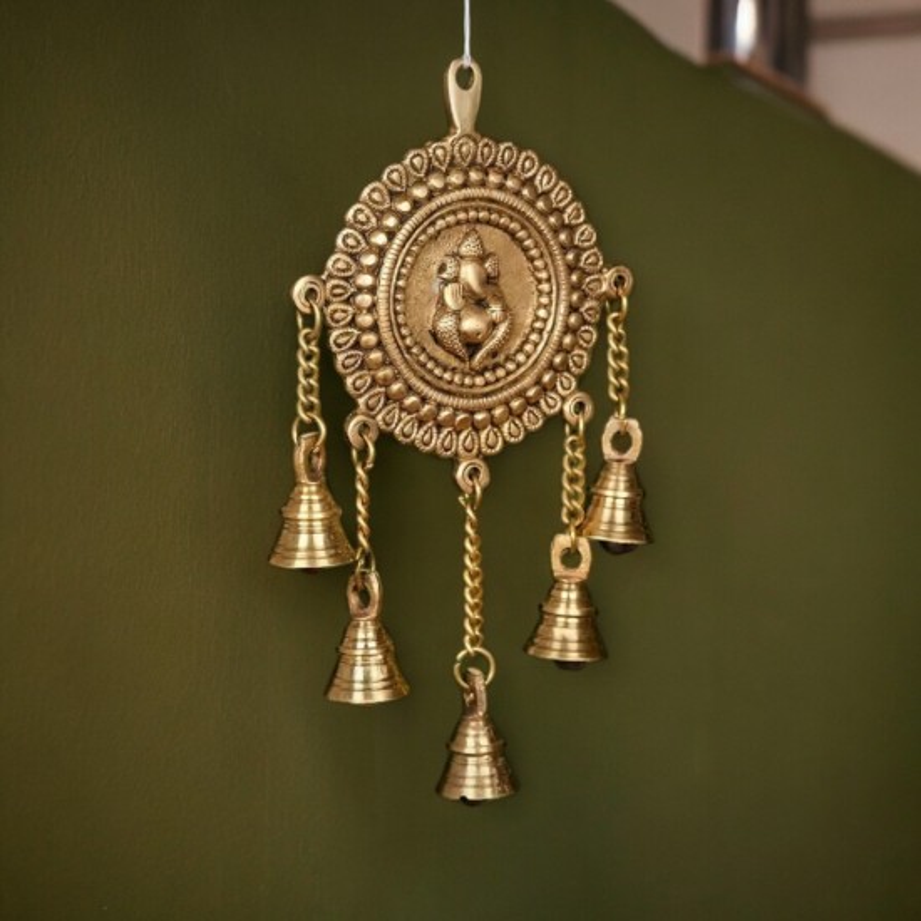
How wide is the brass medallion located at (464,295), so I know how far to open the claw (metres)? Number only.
0.107
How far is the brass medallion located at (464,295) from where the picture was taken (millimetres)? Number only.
677
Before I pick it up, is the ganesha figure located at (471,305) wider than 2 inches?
No
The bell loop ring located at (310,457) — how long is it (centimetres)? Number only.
1.9
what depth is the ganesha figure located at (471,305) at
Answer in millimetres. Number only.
681
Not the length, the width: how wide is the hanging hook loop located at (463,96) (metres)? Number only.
0.014
